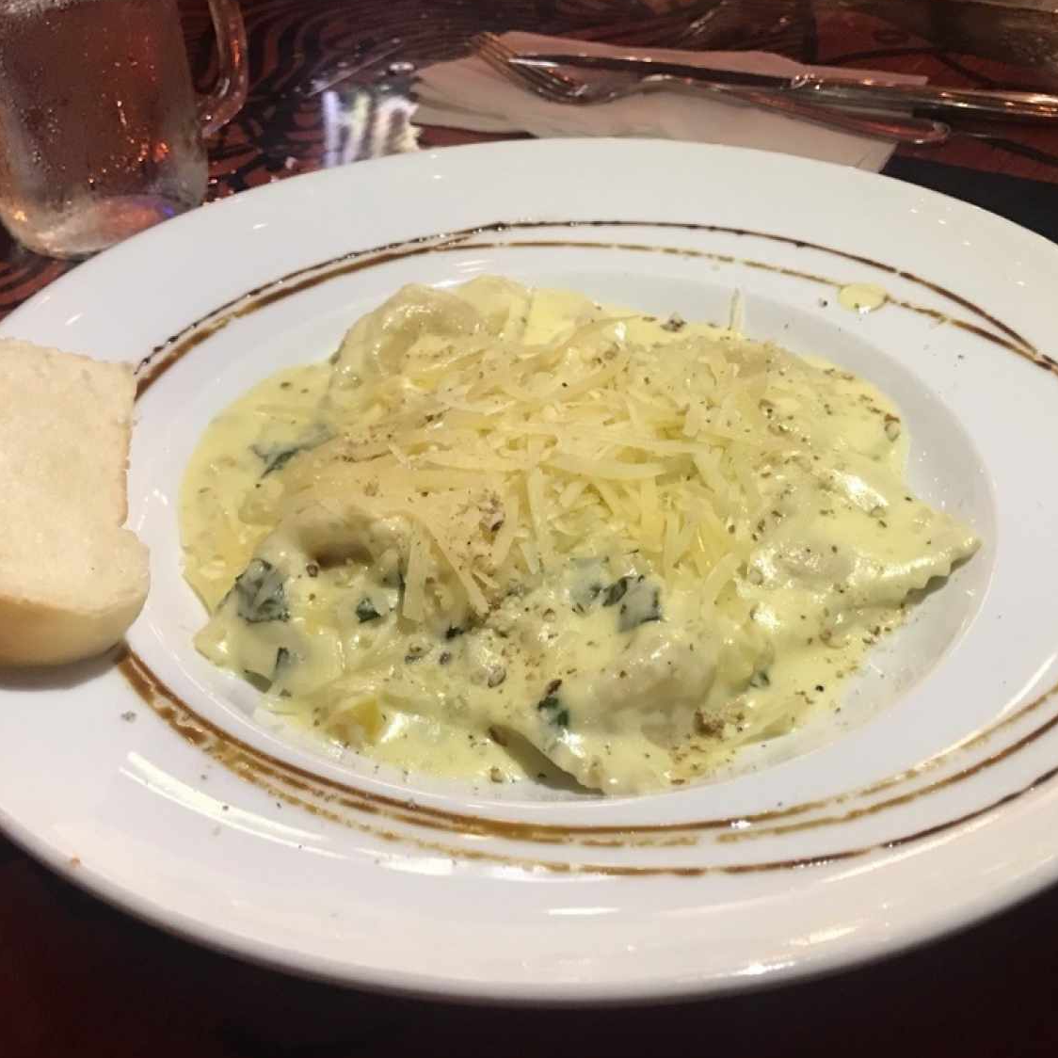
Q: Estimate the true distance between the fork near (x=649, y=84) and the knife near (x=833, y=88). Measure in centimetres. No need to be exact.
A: I'd say 7 centimetres.
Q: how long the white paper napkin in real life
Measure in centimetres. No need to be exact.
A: Probably 18 centimetres.
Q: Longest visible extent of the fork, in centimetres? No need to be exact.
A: Estimated 17 centimetres.
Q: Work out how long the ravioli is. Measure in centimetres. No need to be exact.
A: Around 21 centimetres, longest side.
